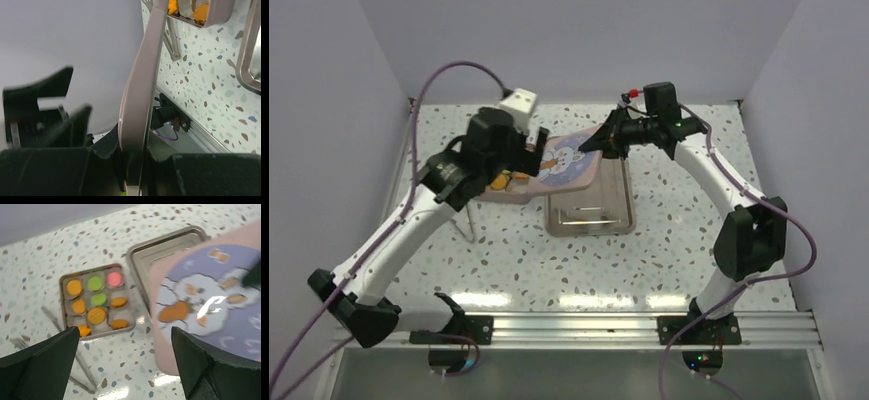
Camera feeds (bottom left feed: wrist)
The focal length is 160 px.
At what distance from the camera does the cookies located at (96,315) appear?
Around 0.427 m.
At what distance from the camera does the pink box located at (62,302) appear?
Around 0.429 m.
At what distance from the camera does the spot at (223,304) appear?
Around 0.203 m.
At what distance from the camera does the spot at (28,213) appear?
Around 0.492 m.
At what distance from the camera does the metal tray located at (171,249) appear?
Around 0.496 m.
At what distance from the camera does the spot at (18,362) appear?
Around 0.071 m.
